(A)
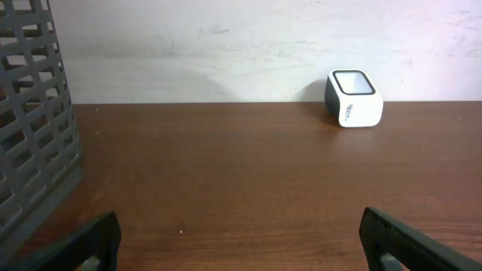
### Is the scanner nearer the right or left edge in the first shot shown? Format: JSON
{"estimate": "right"}

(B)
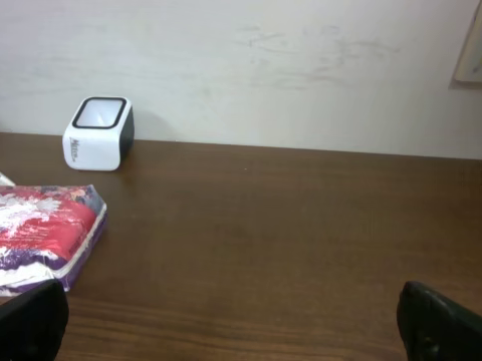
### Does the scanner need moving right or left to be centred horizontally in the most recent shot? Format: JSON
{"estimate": "right"}

